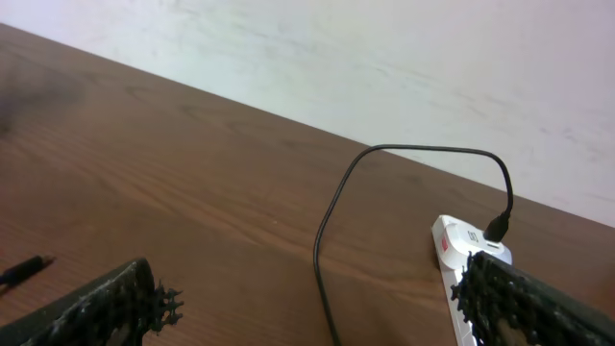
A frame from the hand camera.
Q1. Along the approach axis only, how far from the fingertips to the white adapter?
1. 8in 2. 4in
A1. 1

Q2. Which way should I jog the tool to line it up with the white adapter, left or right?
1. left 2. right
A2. 2

